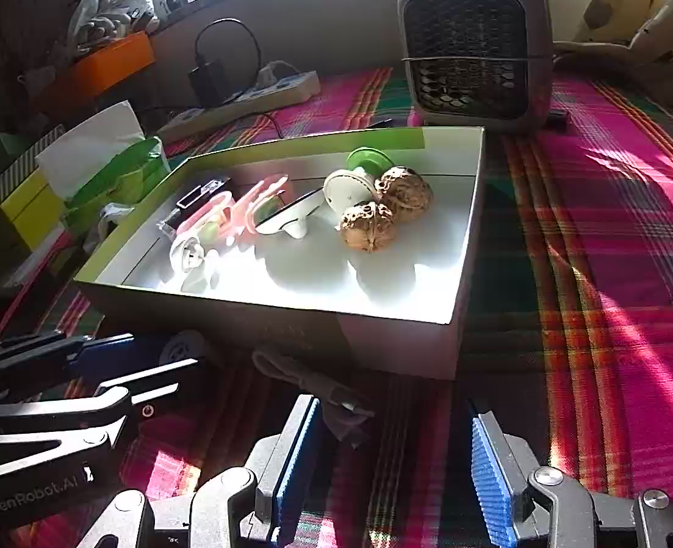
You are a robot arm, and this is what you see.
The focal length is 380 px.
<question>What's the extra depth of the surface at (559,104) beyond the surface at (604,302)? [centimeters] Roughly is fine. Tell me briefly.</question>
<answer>Around 16 cm deeper.</answer>
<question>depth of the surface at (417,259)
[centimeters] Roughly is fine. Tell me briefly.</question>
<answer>Estimated at 18 cm.</answer>
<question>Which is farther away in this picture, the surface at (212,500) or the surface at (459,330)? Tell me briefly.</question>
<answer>The surface at (459,330).</answer>
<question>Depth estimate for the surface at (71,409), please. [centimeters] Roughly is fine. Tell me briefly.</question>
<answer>9 cm, roughly.</answer>
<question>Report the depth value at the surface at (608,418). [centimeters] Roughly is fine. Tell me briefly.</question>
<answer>Roughly 10 cm from the viewpoint.</answer>
